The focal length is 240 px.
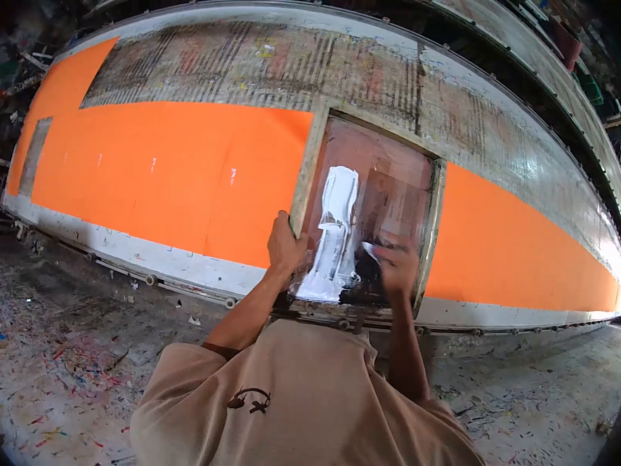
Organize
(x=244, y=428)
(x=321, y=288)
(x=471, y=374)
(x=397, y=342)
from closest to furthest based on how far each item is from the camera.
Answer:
1. (x=244, y=428)
2. (x=397, y=342)
3. (x=321, y=288)
4. (x=471, y=374)

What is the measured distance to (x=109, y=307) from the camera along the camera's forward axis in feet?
3.368

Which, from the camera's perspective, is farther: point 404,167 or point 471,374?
point 471,374

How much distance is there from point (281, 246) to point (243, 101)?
19.51 inches

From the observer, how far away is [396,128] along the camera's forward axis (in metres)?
0.623

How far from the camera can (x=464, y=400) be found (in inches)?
32.93

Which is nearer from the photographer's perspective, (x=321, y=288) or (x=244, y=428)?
(x=244, y=428)

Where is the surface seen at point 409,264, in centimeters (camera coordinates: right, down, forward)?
(22.6, 7.2, 51.1)

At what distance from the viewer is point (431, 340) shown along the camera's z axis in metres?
1.373

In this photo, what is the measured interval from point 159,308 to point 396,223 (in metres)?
1.396

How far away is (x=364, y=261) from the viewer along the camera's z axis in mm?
661

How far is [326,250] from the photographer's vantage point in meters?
0.623

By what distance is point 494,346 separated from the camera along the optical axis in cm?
141.7

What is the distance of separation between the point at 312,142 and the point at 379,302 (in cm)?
48.0

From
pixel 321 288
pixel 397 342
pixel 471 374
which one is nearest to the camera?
pixel 397 342

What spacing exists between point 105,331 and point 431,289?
4.871 feet

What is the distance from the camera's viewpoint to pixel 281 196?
0.666m

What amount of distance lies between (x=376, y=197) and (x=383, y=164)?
0.338ft

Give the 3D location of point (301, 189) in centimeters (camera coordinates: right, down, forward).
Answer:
(-2.1, -10.2, 55.6)

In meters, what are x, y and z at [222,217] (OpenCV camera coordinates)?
(-0.252, -0.046, 0.653)

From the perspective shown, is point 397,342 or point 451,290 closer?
point 397,342

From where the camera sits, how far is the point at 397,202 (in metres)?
0.672

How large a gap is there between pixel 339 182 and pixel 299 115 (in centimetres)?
26.2
